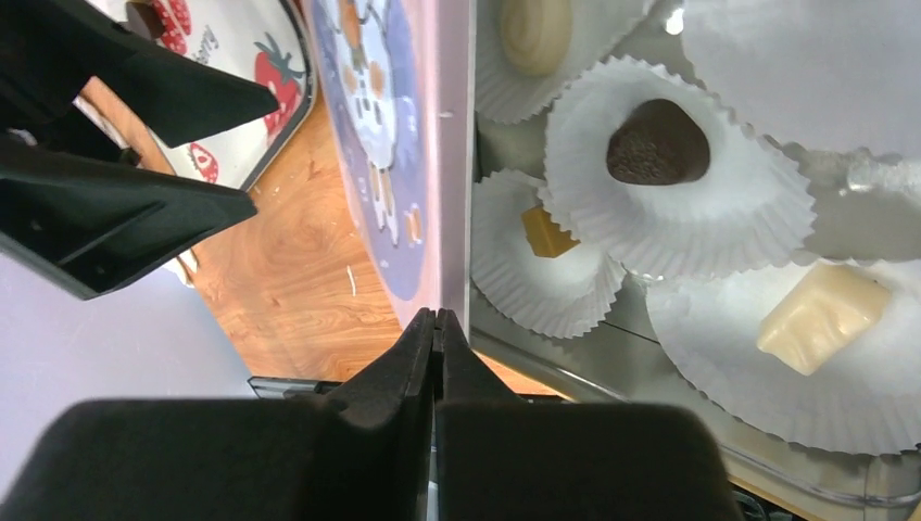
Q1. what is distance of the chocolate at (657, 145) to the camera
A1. 15.6 cm.

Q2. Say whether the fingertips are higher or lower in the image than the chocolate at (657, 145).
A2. Lower.

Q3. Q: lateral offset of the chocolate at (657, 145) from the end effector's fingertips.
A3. 7.3 cm right.

